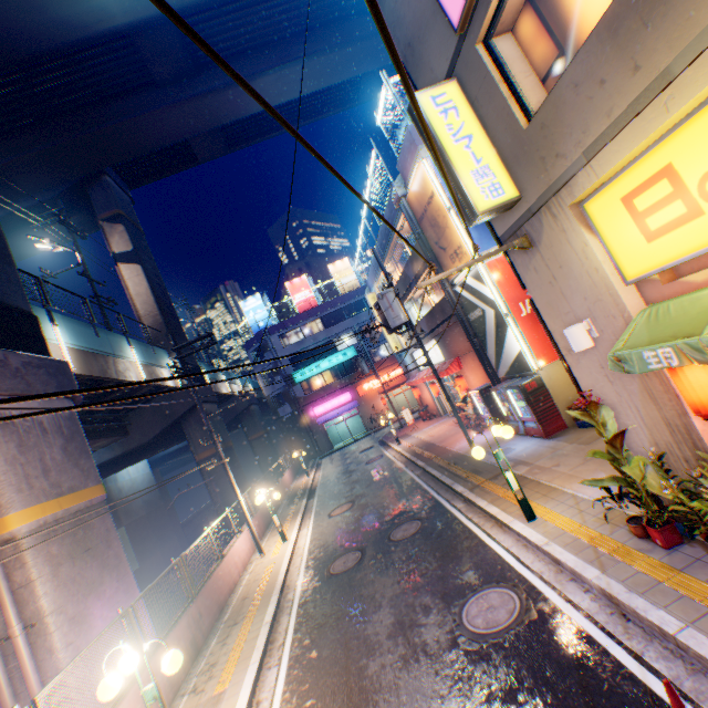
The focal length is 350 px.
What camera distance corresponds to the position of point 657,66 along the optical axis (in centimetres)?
361

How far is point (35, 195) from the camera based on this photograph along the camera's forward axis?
74.0 ft

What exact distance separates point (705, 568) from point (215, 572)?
12.1m

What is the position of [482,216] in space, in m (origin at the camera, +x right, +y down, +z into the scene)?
(2.21, -2.36, 6.08)

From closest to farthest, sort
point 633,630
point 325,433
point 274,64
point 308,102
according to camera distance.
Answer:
point 633,630 < point 274,64 < point 308,102 < point 325,433

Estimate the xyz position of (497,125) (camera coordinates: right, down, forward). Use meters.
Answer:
(2.40, -3.82, 5.92)

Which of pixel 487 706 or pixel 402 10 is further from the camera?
pixel 402 10

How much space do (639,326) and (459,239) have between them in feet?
30.8

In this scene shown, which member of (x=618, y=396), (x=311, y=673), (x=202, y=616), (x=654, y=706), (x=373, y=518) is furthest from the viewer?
(x=373, y=518)

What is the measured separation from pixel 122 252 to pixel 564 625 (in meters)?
27.6

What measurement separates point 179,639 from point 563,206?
12110 millimetres

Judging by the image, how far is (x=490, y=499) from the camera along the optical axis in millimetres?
9859

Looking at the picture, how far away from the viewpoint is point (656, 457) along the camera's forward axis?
527 centimetres

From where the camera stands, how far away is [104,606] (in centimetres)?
892

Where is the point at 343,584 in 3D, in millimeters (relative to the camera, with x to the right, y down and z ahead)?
(-282, 6190, 9500)

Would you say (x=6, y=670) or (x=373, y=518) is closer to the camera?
(x=6, y=670)

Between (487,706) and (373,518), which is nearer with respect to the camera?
(487,706)

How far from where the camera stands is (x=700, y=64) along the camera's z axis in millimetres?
3309

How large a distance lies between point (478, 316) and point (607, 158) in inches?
405

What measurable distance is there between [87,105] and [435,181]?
2125 centimetres

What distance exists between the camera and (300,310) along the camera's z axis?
143 ft

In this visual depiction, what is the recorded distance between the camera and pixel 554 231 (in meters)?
5.75

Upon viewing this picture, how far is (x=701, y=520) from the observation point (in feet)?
16.8
